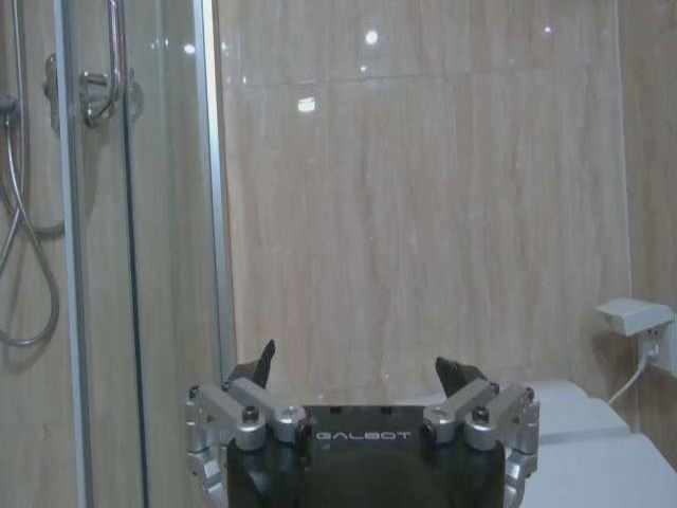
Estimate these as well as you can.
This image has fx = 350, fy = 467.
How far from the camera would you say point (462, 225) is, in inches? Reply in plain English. Point (462, 225) has a depth from the camera of 35.7 in.
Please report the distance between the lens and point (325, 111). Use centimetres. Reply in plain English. The range from the camera to point (325, 111) is 91.1 cm.
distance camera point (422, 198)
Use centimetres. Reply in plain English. Point (422, 198) lies at roughly 90.7 cm from the camera.
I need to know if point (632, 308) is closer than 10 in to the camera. No
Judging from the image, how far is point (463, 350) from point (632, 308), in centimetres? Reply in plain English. The distance separating point (463, 350) and point (632, 308) is roughly 39.5 cm.
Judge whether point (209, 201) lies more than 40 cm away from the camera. Yes
